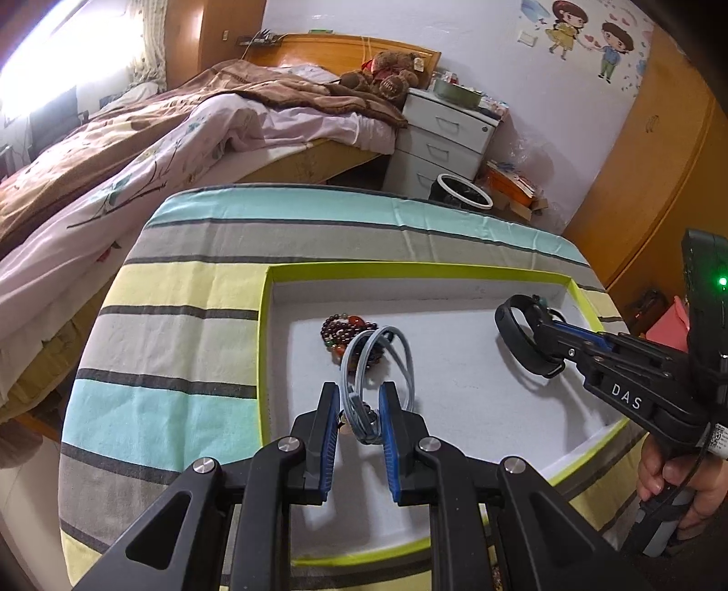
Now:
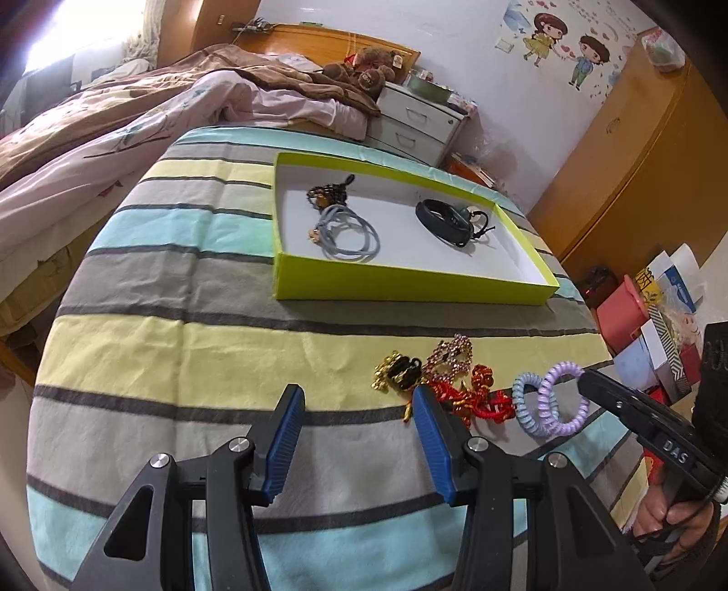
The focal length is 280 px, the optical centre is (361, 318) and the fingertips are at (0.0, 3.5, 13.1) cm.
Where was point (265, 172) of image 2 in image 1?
[259, 283]
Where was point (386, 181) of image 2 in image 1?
[434, 280]
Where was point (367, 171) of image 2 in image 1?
[406, 274]
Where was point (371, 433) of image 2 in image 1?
out of view
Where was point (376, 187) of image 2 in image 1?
[420, 290]
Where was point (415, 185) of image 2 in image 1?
[473, 279]
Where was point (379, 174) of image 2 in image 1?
[422, 274]
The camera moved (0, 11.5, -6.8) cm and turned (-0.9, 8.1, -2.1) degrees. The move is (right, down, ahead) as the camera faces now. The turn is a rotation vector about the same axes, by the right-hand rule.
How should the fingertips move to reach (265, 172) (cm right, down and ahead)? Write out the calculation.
Same point in image 1: (259, 283)
Lens distortion: too large to triangulate
Depth by eye ≈ 24.2 cm
Right of the camera ≈ -9.6 cm
Down from the camera ≈ -14.6 cm
Offset = (right, down, depth) - fingertips = (-9.6, -14.6, 24.2) - (0.0, 3.5, 13.1) = (-9.6, -18.1, 11.1) cm
Between the fingers? no
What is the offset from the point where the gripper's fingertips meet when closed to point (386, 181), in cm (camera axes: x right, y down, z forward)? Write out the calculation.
Same point in image 1: (434, 280)
Lens distortion: too large to triangulate
Depth by eye ≈ 26.8 cm
Right of the camera ≈ 2.7 cm
Down from the camera ≈ -14.4 cm
Offset = (right, down, depth) - fingertips = (2.7, -14.4, 26.8) - (0.0, 3.5, 13.1) = (2.7, -17.9, 13.7) cm
Between the fingers? no
